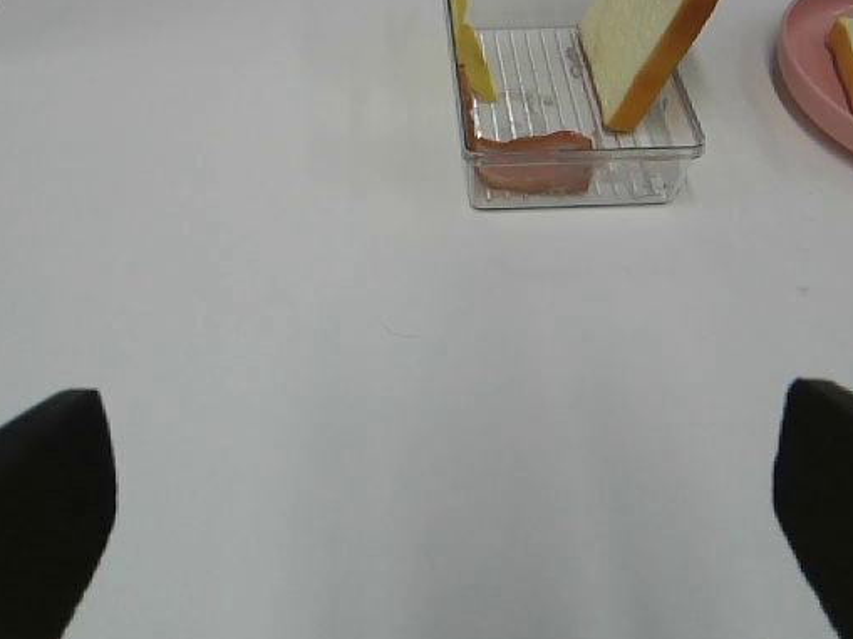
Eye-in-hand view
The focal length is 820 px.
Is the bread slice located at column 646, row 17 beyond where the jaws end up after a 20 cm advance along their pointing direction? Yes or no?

Yes.

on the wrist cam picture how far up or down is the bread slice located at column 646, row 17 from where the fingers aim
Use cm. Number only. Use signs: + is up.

+1.3

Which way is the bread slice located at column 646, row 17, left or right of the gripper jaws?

right

